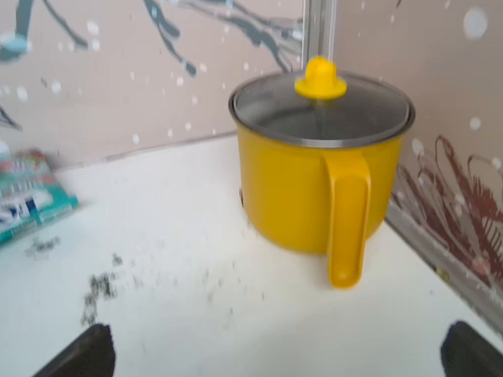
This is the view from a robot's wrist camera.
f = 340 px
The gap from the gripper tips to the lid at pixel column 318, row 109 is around 8in.
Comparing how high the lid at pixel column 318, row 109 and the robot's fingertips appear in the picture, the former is higher.
